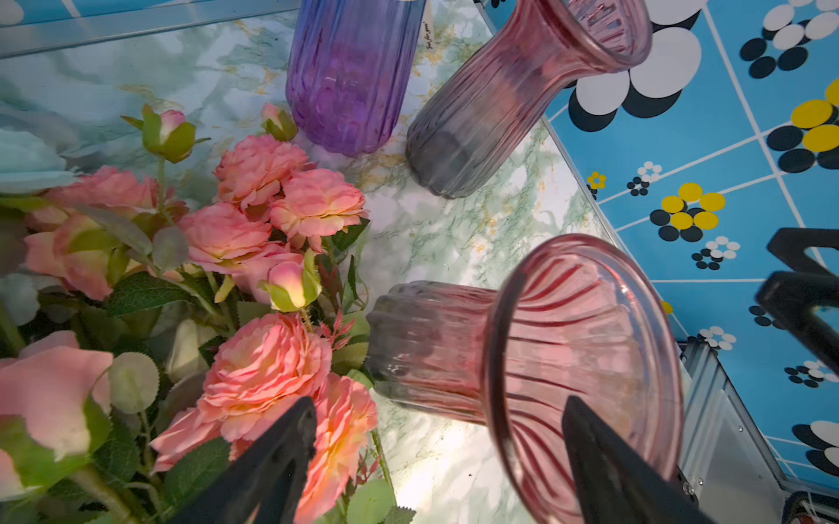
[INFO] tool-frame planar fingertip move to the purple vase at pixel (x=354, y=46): Left by 2.2 inches / up by 4.4 inches
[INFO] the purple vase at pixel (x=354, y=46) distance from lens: 8.0 inches
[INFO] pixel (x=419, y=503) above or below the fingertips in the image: Below
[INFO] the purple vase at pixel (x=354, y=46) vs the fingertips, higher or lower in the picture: Higher
